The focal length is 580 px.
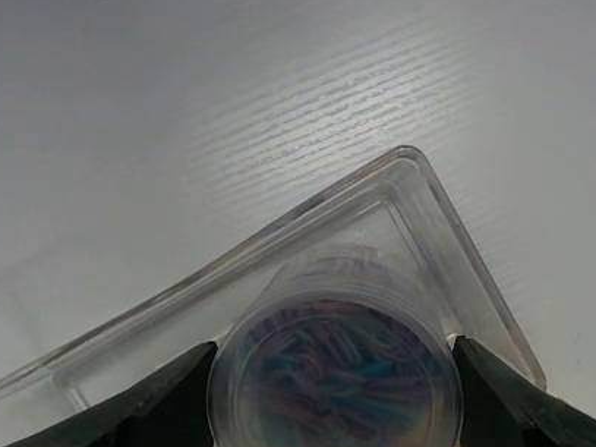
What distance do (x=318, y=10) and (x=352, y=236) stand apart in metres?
0.08

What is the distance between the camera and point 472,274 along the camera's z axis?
0.22 m

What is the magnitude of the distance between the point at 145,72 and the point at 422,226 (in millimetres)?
118

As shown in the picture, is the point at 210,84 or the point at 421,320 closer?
the point at 421,320

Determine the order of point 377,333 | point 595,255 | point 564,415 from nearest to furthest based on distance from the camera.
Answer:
point 564,415 < point 377,333 < point 595,255

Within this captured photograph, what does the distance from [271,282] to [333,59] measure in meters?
0.09

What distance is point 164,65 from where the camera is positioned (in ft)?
0.74

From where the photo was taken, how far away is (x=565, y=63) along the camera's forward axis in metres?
0.21

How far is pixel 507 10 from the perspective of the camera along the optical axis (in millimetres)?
217

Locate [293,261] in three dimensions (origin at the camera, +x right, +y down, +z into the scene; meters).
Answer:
(-0.001, 0.015, 0.221)

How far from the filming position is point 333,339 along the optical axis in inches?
5.03

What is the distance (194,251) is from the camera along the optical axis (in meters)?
0.23

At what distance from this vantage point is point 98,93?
0.23 meters

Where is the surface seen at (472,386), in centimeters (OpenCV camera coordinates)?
(3.8, 3.5, 12.0)

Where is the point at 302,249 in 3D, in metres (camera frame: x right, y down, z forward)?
(0.002, 0.010, 0.222)

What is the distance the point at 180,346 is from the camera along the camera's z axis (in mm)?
226

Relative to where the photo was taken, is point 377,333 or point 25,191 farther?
point 25,191

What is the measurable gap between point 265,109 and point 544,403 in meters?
0.16

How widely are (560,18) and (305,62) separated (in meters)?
0.10

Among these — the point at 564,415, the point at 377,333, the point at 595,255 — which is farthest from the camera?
the point at 595,255

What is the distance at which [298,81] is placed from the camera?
22.2 centimetres

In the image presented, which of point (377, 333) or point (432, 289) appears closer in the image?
point (377, 333)

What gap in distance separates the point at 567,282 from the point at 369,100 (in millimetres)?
104
